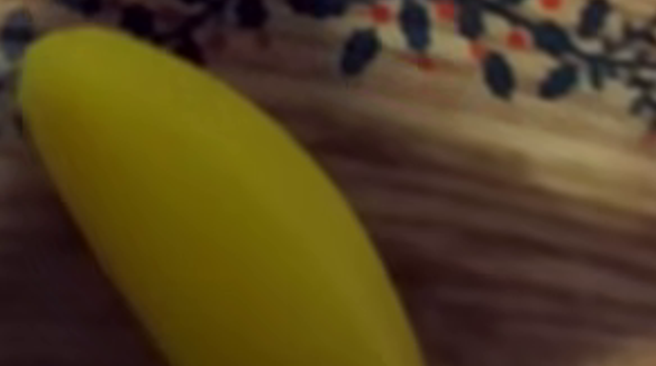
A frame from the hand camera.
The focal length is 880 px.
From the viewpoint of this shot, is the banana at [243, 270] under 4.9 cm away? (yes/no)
no
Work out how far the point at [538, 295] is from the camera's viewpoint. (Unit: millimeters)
149 mm
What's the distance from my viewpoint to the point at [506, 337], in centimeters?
15.1 cm
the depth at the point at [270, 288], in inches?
3.9 in
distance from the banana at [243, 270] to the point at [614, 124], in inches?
2.9 in
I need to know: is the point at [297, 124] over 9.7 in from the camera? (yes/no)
no
